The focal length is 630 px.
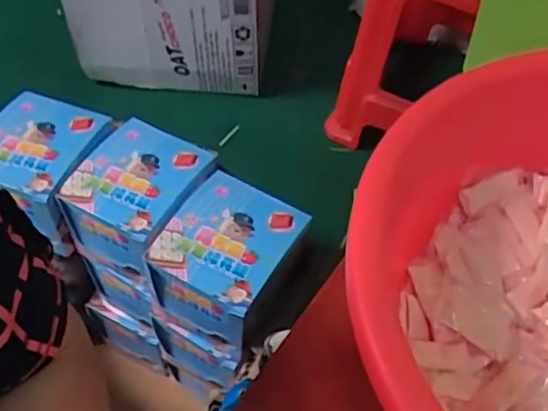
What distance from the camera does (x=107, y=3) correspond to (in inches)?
53.60

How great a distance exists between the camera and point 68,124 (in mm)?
886

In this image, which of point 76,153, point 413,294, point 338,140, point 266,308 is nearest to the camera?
point 413,294

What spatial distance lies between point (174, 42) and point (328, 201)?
484mm

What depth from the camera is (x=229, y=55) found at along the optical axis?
1.353 meters

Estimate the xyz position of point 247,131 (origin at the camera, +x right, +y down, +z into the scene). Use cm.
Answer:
(-5.8, -16.3, 139.6)

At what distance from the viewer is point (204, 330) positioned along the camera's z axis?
2.617ft

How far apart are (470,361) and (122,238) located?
1.779ft

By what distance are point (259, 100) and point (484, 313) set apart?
1.017m

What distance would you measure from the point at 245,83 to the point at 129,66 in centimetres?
27.4

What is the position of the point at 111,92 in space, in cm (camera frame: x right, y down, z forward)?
(-36.9, -25.6, 145.5)

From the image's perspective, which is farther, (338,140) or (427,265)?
(338,140)

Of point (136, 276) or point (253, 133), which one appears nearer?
point (136, 276)

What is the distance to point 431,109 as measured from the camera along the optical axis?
0.363 metres

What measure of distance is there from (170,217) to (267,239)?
131mm

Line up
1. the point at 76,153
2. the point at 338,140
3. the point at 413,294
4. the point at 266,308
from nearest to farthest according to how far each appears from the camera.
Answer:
the point at 413,294 < the point at 266,308 < the point at 76,153 < the point at 338,140

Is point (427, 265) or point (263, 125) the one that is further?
point (263, 125)

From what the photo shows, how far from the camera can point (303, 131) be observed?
1.333 meters

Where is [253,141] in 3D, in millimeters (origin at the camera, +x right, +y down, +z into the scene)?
(-44, -142, 1398)

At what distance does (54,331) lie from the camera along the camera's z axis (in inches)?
12.48

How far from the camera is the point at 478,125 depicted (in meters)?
0.396

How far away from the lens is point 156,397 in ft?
3.457

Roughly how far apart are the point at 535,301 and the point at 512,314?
1.6 cm
